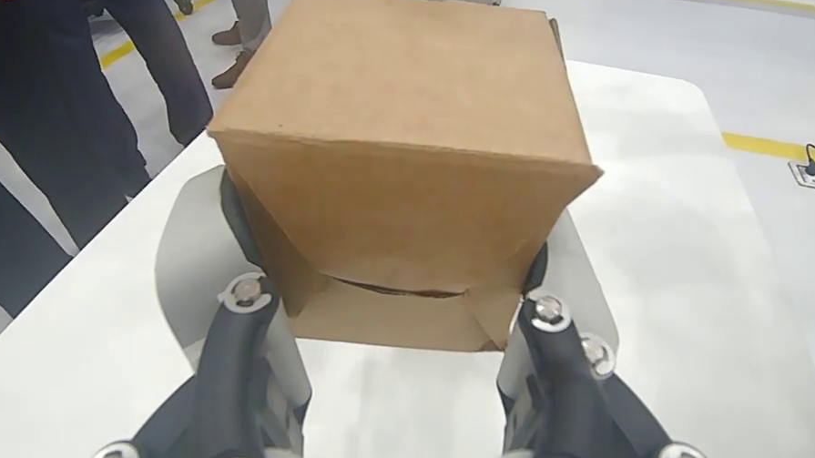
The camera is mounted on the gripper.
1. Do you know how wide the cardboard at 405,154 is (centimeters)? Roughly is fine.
8 cm.
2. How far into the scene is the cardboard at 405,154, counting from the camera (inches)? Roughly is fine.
3 in.
